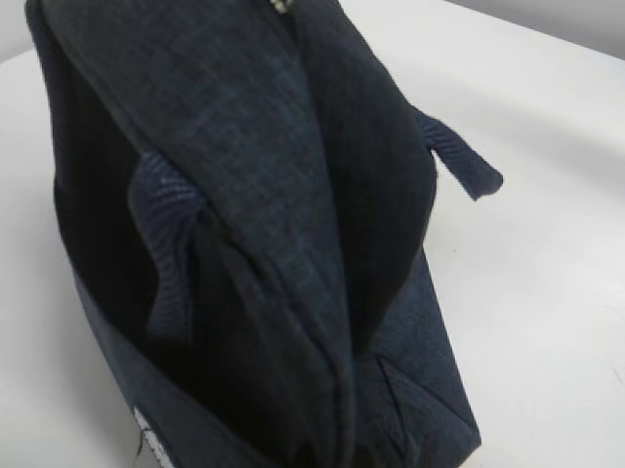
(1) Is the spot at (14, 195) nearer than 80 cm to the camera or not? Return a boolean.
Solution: true
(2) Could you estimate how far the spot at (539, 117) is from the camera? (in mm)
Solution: 458 mm
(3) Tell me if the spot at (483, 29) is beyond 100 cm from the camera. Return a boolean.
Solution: false
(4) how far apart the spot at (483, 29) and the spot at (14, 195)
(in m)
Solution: 0.504 m
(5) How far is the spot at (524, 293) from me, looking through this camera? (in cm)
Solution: 32.7 cm
